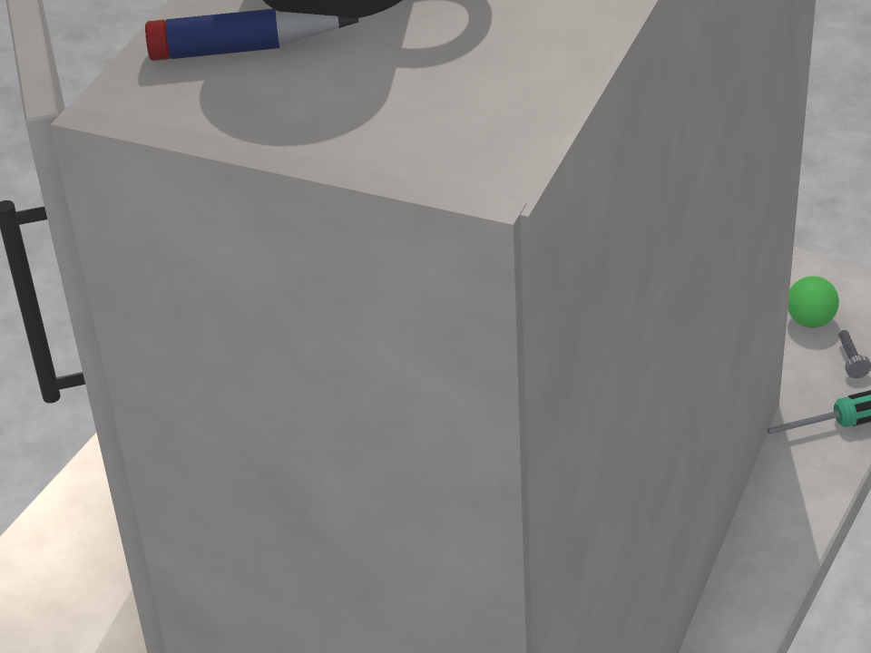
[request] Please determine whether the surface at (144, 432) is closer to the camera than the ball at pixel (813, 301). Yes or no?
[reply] Yes.
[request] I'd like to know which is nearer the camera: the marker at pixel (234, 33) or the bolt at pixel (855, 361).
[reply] The marker.
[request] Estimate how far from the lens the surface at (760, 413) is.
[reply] 138.7 cm.
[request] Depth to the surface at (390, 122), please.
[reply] 80.5 cm.
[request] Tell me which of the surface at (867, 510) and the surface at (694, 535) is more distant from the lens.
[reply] The surface at (867, 510).
